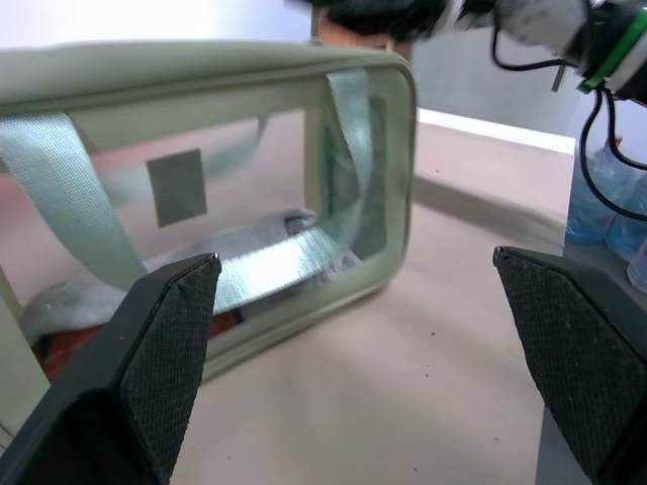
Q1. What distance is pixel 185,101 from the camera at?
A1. Looks like 0.163 m.

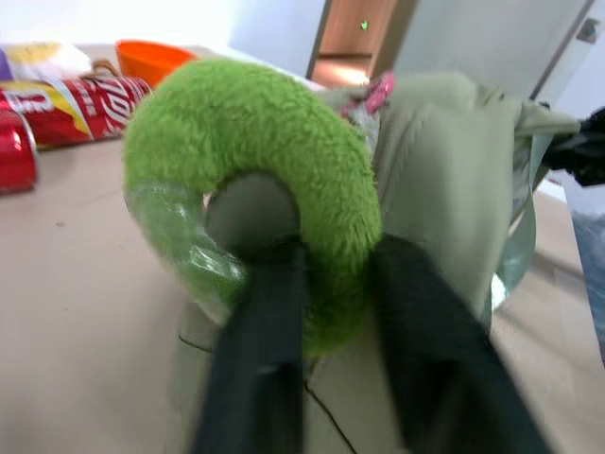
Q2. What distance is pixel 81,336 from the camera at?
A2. Looks like 0.191 m.

